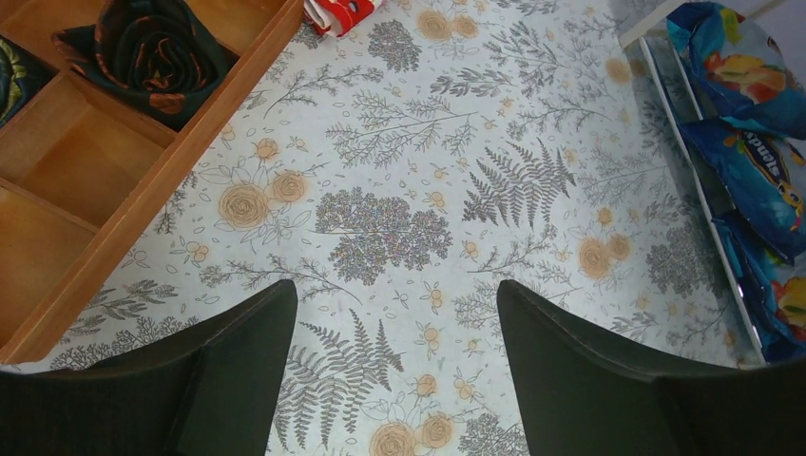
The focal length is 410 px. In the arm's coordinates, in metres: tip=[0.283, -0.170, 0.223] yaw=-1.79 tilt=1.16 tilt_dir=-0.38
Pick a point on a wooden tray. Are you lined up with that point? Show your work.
Wooden tray: at (96, 165)
Going straight down, the gripper lands at: (317, 315)
Error right in the image ≈ -0.174 m
Error up in the image ≈ 0.108 m
Image right, in the arm's axes = (cos(yaw), sin(yaw)) = (cos(-1.79), sin(-1.79)) = (-0.217, -0.976)
Image up, in the arm's axes = (-sin(yaw), cos(yaw)) = (0.976, -0.217)
Move = error right × image right + error up × image up = -0.174 × (-0.217, -0.976) + 0.108 × (0.976, -0.217) = (0.143, 0.146) m
Goal = tip + move = (0.283, -0.170) + (0.143, 0.146) = (0.426, -0.024) m
Length of the move = √(0.143² + 0.146²) = 0.204 m
Lined up (within 0.02 m)? 0.204 ≥ 0.02, so no
